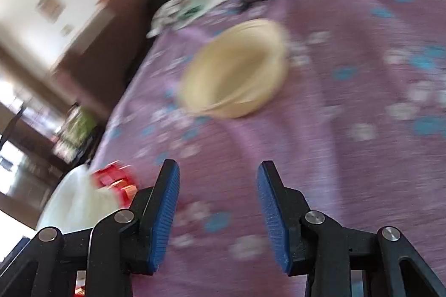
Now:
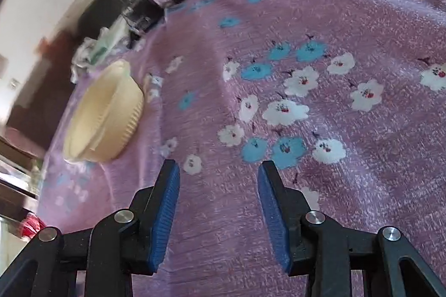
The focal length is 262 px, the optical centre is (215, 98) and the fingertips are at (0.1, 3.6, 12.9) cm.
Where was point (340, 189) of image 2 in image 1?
out of view
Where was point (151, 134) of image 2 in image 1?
[305, 98]
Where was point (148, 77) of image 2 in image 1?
[286, 45]
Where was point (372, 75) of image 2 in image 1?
out of view
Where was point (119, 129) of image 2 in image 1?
[266, 88]
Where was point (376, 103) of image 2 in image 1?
out of view
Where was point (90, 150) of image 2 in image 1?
[235, 103]
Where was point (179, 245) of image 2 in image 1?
[354, 205]
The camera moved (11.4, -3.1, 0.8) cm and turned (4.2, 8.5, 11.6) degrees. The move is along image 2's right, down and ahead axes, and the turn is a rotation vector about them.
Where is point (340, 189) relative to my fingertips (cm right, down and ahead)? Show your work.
Match in image 1: out of view, so can't triangulate
Depth ≈ 11.1 cm
Right of the camera ≈ 6.1 cm
Down from the camera ≈ 4.4 cm
Offset = (right, down, depth) - fingertips = (6.1, 4.4, 11.1) - (0.1, 3.6, 12.9) = (6.0, 0.8, -1.8) cm
Is that point where the fingertips would close? no
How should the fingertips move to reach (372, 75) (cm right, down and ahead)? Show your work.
Match in image 1: out of view, so can't triangulate
Depth ≈ 13.1 cm
Right of the camera ≈ 9.0 cm
Down from the camera ≈ -1.3 cm
Offset = (right, down, depth) - fingertips = (9.0, -1.3, 13.1) - (0.1, 3.6, 12.9) = (8.9, -4.9, 0.2) cm
Is that point where the fingertips would close? no
